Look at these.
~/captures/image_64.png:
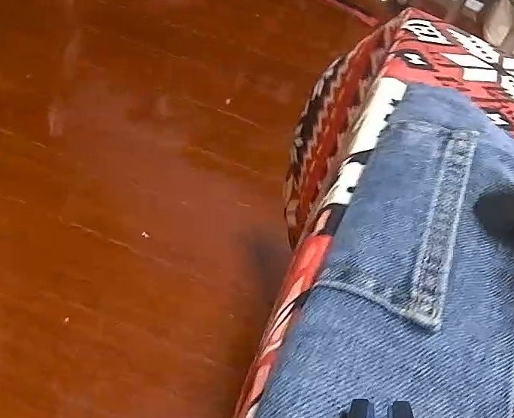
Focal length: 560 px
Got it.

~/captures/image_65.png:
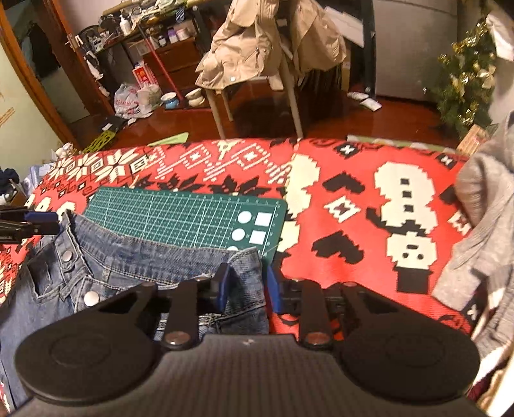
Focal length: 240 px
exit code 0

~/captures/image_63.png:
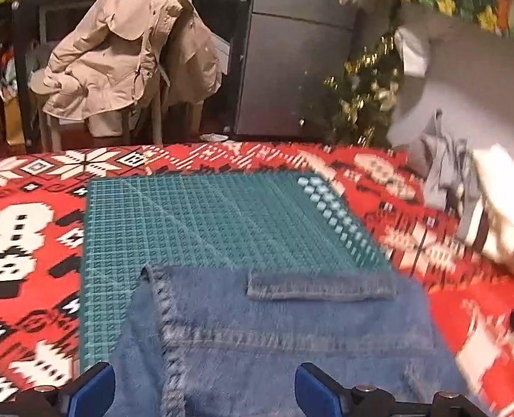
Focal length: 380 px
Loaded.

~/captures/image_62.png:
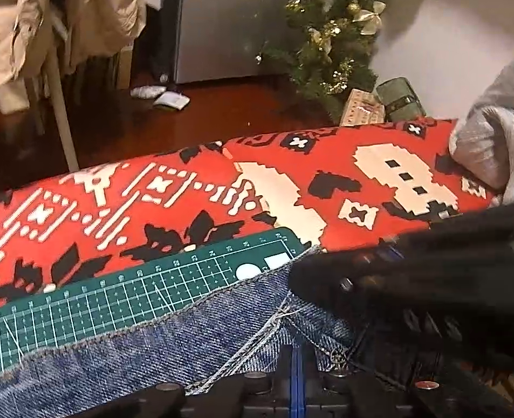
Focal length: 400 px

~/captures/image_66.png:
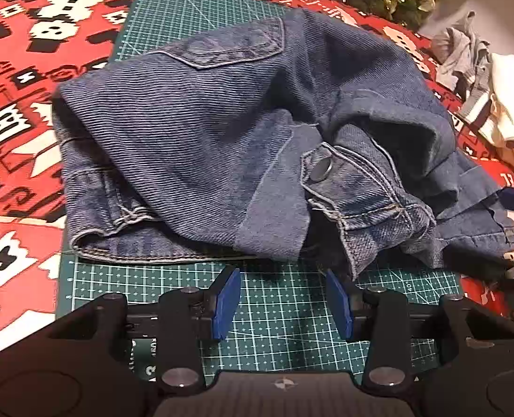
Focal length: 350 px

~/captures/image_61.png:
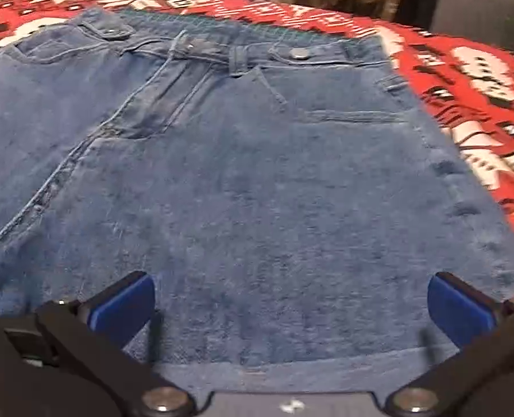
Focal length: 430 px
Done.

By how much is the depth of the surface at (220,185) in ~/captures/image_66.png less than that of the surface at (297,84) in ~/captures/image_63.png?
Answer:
1.529 metres.
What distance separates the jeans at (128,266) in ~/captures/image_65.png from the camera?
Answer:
0.207 metres.
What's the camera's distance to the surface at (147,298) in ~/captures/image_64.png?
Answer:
0.807 metres.
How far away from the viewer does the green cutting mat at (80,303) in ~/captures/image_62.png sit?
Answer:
0.181 metres.
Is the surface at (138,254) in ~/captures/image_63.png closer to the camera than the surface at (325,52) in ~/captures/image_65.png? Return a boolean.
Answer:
True
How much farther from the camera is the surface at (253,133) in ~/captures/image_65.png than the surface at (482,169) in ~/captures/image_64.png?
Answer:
0.955 metres.
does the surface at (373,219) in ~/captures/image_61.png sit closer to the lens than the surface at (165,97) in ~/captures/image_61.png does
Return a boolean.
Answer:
True
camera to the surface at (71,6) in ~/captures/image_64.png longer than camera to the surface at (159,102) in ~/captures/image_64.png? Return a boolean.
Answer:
True
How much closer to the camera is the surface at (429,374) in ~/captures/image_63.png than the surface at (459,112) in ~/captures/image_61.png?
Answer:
0.076 metres.
